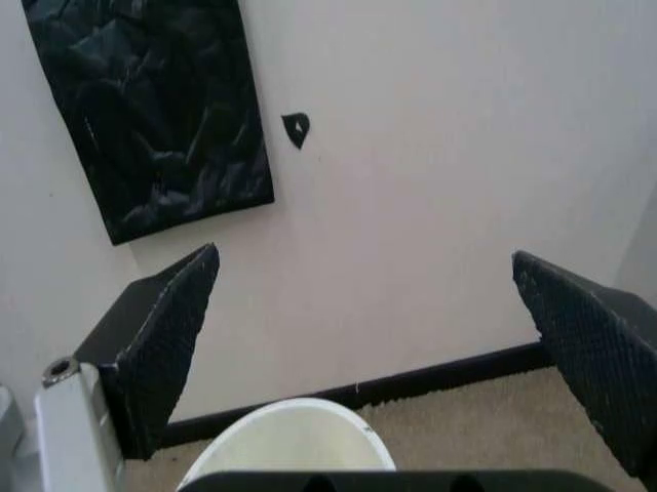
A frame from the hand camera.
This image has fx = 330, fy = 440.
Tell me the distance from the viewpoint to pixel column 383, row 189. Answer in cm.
61 cm

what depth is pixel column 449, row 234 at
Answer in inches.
25 in

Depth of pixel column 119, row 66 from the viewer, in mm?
497 mm

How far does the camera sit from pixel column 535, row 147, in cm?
58 cm

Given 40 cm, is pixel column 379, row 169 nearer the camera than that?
nope

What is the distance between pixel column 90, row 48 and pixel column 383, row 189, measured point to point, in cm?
49 cm

